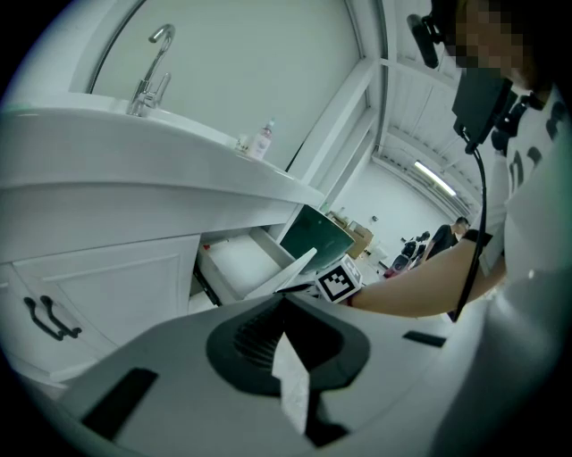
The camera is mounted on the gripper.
[request] how far away is point (323, 170) from the camera in this shot
Use meters.
[reply] 1.96m
[request] Camera-to-point (399, 220) range? Use meters.
[reply] 3.12m
[request] closest to cam between point (382, 169) and point (297, 195)?
[reply] point (297, 195)
[request] depth check: point (376, 216) vs point (207, 272), which is farther
[reply] point (376, 216)
[request] What's the camera depth reading for point (297, 181)? Use meters.
[reply] 0.26m
